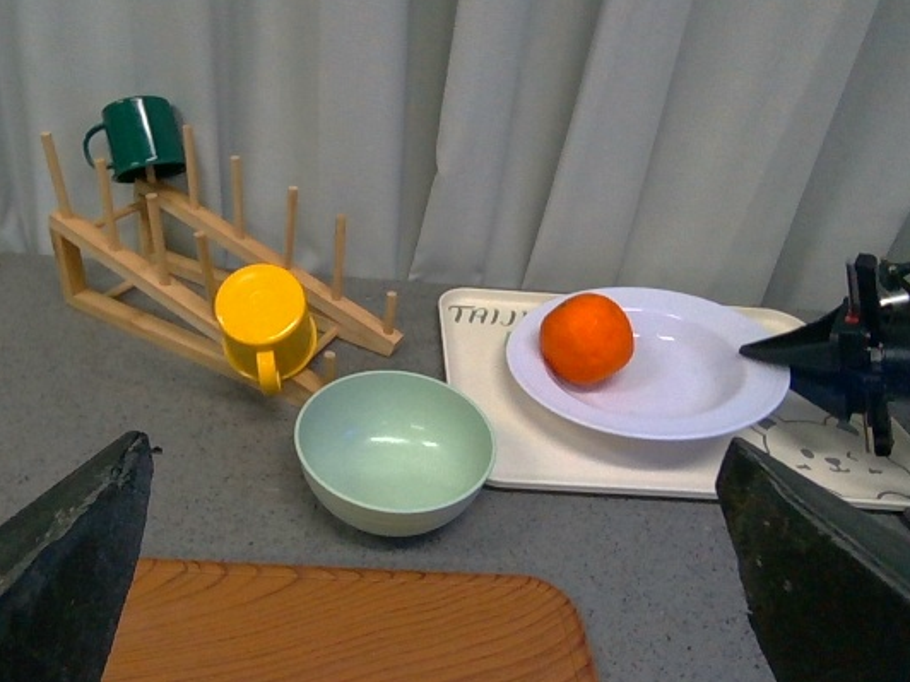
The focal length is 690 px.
Q: Suppose the orange seen at (589, 347) doesn't move. Would the wooden board seen at (223, 646) have to travel farther from the camera or closer to the camera to reach it?
A: Farther.
Q: Which way should someone move the plate seen at (686, 387) so it appears centred left-to-right in the photo, with the camera unchanged?
A: Left.
Q: Horizontally in the image, is the orange seen at (589, 347) on the left or the right of the wooden board seen at (223, 646)?
A: Right.
